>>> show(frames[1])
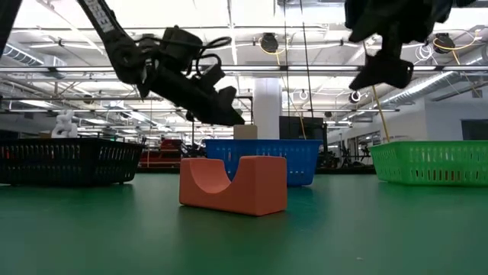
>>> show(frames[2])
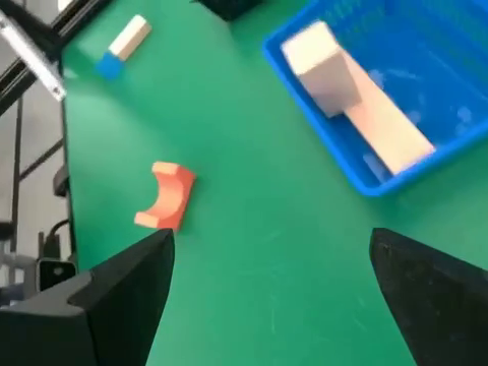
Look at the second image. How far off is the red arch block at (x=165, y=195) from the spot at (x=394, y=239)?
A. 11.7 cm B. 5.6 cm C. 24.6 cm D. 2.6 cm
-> C
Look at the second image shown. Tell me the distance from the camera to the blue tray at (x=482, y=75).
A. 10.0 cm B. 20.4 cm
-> B
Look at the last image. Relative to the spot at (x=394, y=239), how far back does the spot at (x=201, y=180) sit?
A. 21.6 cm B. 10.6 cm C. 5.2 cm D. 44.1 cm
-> A
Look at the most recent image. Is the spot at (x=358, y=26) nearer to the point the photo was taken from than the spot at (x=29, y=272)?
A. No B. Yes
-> B
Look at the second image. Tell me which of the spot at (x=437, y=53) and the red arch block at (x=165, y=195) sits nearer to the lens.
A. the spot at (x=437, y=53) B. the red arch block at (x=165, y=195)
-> A
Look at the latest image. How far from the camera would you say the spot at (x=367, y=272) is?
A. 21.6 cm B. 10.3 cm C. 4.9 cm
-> A
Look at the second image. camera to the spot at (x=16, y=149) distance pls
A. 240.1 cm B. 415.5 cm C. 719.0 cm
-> A
